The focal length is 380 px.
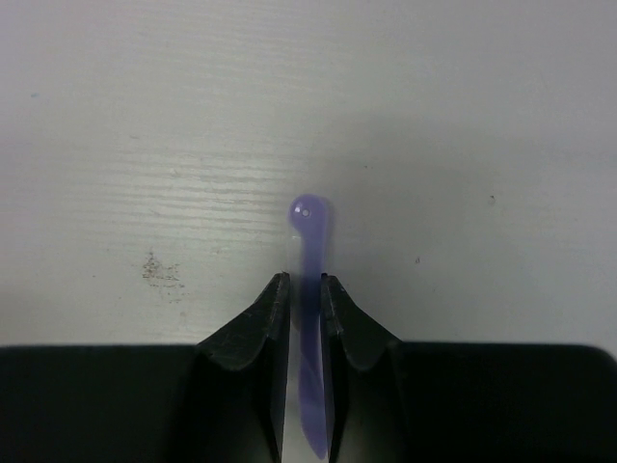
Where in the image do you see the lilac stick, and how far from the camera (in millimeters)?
(308,218), 152 millimeters

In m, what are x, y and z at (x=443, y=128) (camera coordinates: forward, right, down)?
(0.151, 0.055, -0.040)

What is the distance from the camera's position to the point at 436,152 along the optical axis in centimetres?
15.1

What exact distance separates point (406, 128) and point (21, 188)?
158mm

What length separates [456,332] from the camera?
155 mm

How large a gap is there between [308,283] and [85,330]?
0.095m

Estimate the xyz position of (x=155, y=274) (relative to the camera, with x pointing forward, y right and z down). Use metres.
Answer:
(0.155, -0.061, 0.018)

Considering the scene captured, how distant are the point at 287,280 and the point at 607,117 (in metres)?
0.142

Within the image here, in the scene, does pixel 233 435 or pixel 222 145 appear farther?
pixel 222 145

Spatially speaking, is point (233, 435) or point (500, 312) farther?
point (500, 312)

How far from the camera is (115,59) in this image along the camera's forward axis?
150 millimetres

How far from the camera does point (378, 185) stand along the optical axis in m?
0.152

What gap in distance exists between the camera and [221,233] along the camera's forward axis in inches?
6.05

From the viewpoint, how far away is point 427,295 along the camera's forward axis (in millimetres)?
154

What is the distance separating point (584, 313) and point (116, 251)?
19.4cm

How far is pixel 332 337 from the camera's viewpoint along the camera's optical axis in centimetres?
8.5

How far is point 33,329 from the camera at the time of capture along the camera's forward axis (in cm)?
15.7
